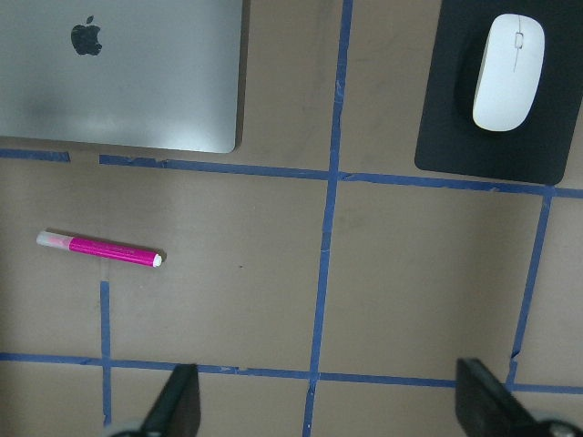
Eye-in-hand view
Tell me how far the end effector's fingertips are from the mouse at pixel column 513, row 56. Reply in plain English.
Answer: I estimate 38.6 centimeters.
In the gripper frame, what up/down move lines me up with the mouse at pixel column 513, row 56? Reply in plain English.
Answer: The gripper should go 18.6 centimeters up.
